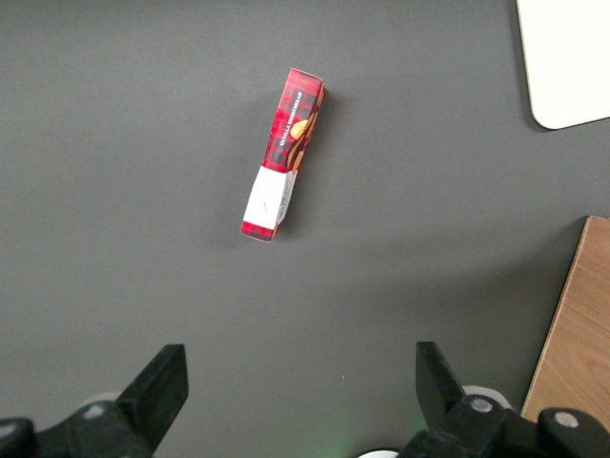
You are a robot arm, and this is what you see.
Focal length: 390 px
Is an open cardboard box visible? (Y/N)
N
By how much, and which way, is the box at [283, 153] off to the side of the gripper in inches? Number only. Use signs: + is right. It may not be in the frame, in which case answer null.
-1.5
